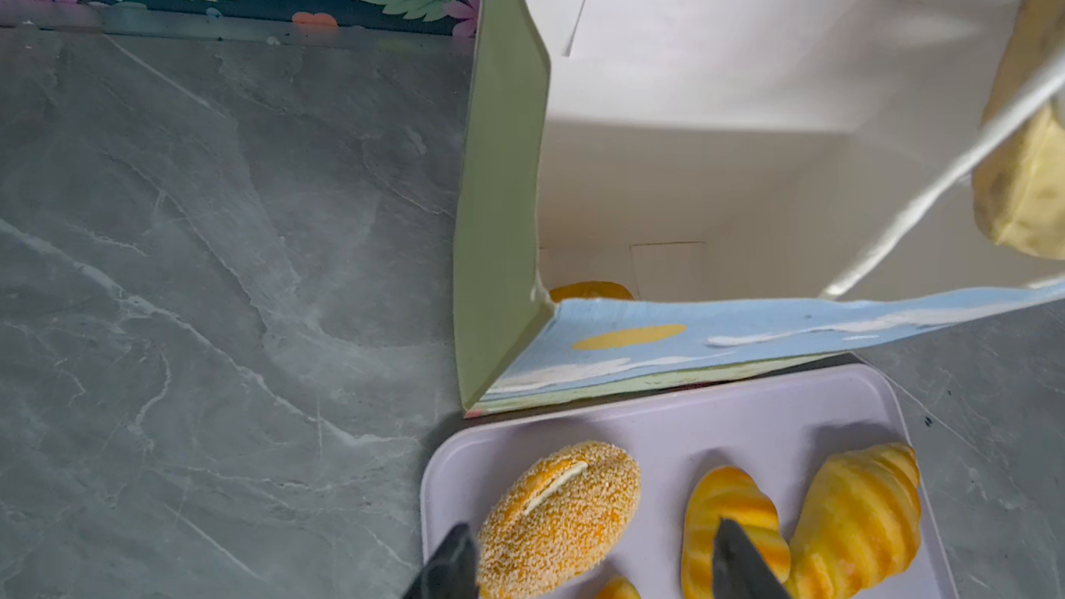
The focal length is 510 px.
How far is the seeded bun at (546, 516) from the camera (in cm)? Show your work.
Actual size ≈ 6.2 cm
Edges: (514, 484), (595, 566)
Size in the image = sqrt((595 - 514)^2 + (566 - 484)^2) = 115 px
Distance = focal length * actual size / size in the image = 510 * 6.2 / 115 = 27.5 cm
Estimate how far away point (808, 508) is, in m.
0.38
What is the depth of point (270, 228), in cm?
33.9
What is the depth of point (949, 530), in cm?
42.1
